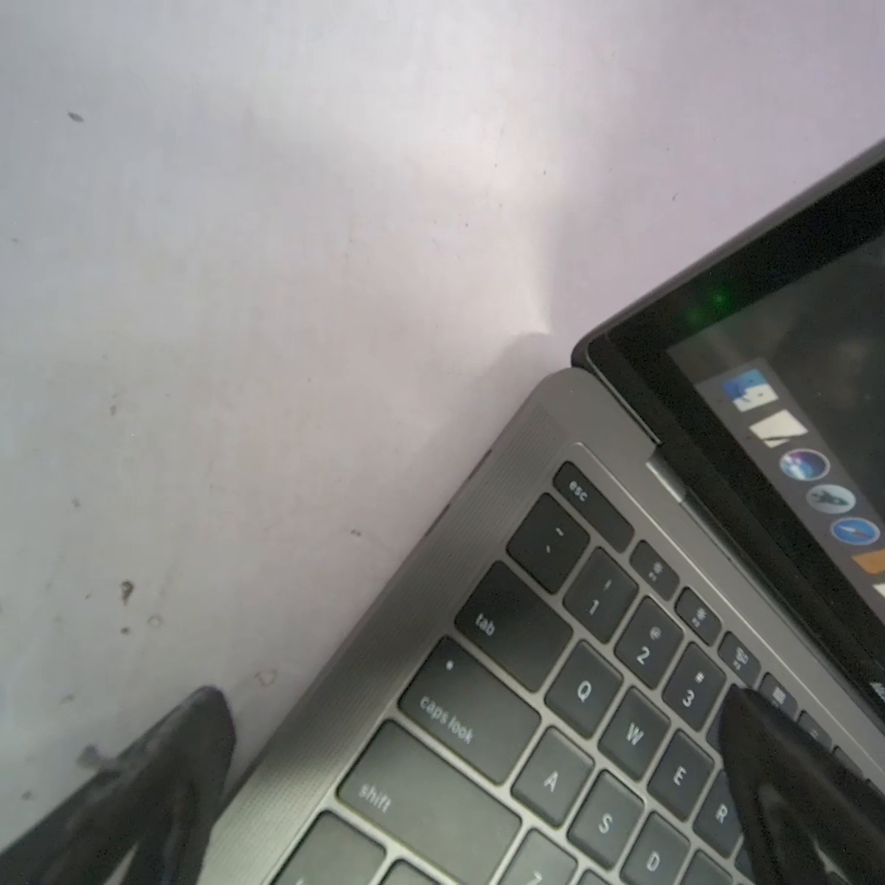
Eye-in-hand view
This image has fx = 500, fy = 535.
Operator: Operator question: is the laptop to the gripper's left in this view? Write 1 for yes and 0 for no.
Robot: 0
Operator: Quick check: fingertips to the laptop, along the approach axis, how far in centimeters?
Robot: 3.1
